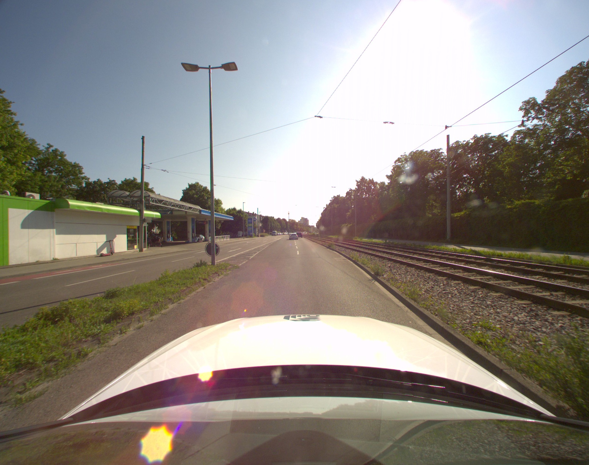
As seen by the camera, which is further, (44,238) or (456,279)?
(44,238)

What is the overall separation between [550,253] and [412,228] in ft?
58.4

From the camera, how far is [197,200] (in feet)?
200

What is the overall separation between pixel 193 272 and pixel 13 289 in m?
5.40

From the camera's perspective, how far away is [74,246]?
1573 centimetres

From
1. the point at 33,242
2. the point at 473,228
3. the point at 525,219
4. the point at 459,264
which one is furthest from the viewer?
the point at 473,228

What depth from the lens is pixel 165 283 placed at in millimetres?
5963

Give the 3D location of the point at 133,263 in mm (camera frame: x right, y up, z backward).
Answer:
(-10043, -1921, -13407)

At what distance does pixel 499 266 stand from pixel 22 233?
24033mm

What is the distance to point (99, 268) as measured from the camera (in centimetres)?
1172

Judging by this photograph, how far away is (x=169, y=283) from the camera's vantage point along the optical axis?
584 cm

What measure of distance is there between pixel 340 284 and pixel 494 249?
521 inches

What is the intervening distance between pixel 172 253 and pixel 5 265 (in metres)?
10.7

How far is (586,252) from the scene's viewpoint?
1107cm

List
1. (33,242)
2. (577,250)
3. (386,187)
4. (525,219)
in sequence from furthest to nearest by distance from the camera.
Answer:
1. (386,187)
2. (525,219)
3. (33,242)
4. (577,250)

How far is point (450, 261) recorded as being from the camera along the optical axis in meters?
10.6

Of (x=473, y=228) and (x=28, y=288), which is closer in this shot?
(x=28, y=288)

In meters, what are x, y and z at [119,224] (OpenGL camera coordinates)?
(-16.00, 0.62, -19.71)

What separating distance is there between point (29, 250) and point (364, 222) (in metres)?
51.4

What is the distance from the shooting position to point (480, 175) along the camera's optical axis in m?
28.9

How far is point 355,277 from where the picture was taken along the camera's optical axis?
7.32m

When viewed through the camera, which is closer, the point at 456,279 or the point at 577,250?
the point at 456,279

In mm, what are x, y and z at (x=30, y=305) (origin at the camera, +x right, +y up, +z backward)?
(-6189, -1688, -5081)
